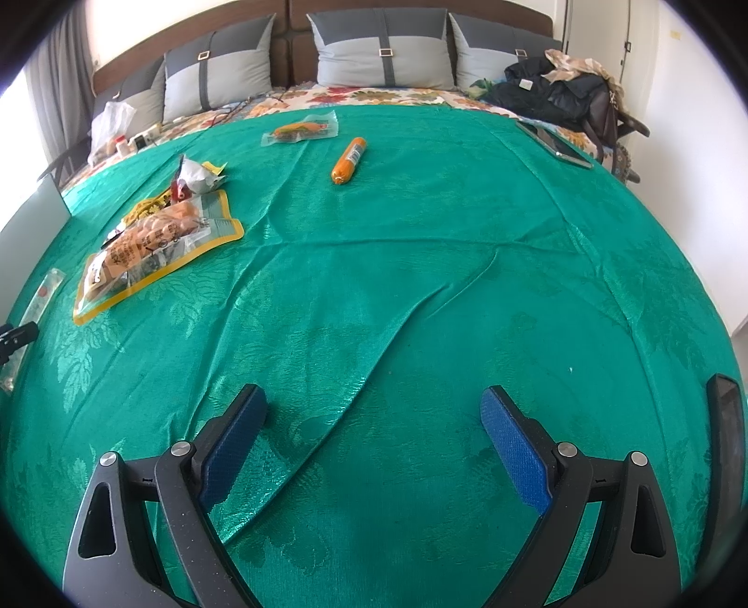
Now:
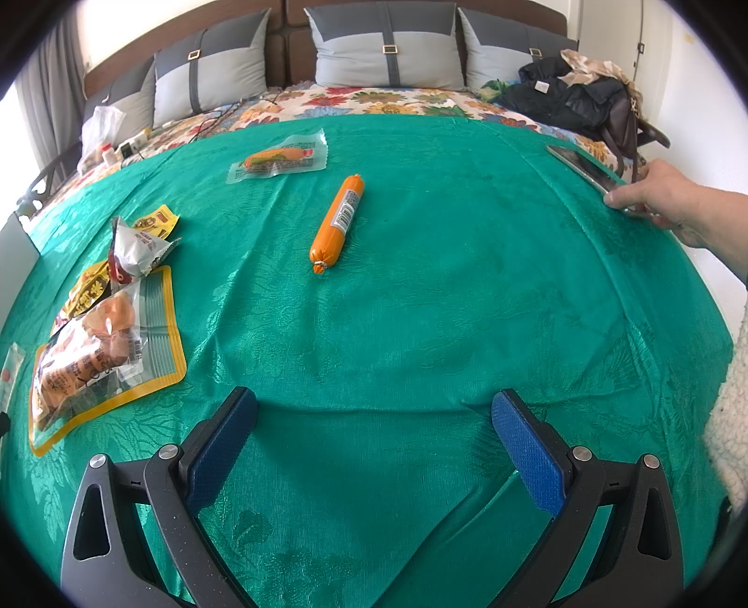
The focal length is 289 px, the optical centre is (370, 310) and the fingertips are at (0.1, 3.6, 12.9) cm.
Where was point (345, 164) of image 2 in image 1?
[352, 134]
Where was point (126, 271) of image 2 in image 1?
[190, 188]
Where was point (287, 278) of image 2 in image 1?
[316, 190]
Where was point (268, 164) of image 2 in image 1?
[293, 133]
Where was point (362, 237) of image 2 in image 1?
[366, 170]
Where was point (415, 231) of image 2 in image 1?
[403, 167]
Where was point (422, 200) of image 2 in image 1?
[409, 153]
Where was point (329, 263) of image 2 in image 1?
[345, 179]
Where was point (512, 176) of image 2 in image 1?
[479, 142]
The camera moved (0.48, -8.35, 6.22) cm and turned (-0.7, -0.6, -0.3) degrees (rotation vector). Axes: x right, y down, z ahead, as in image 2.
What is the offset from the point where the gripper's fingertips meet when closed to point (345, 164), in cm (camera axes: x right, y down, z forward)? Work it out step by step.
Match in image 1: (352, 134)
Lens distortion: too large to triangulate
Depth ≈ 23.6 cm
Right of the camera ≈ -2.2 cm
Down from the camera ≈ -13.1 cm
From the fingertips = (right, down, depth) - fingertips = (-2.2, -13.1, 23.6) - (0.1, 3.6, 12.9) = (-2.3, -16.7, 10.7) cm
Is that point where the fingertips would close? no
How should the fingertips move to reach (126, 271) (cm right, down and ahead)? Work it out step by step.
Match in image 1: (190, 188)
Lens distortion: too large to triangulate
Depth ≈ 13.6 cm
Right of the camera ≈ -15.8 cm
Down from the camera ≈ -2.5 cm
From the fingertips = (right, down, depth) - fingertips = (-15.8, -2.5, 13.6) - (0.1, 3.6, 12.9) = (-15.9, -6.1, 0.7) cm
Is that point where the fingertips would close? no
